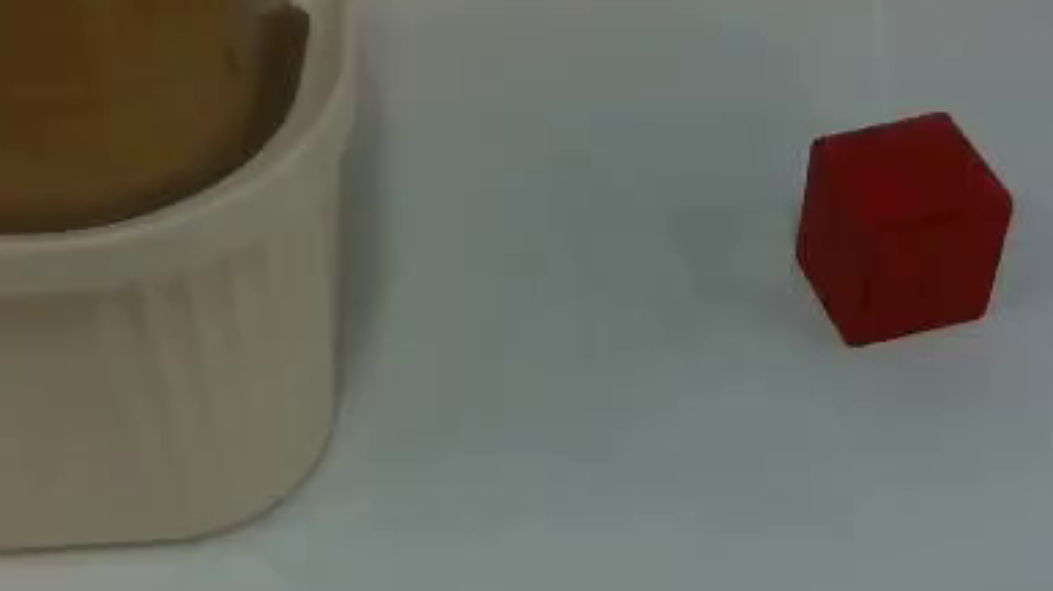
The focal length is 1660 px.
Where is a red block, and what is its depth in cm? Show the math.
Pixel: (906, 214)
Edges: (799, 251), (1010, 204)
Size in the image = √((1010 - 799)² + (251 - 204)²) = 216 px
Physical size ≈ 7.3 cm
Depth = focal length × physical size / size in the image = 1660 × 7.3 / 216 = 56.1 cm
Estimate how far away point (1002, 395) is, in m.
0.538
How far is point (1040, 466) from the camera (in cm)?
51.7
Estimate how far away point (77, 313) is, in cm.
41.5
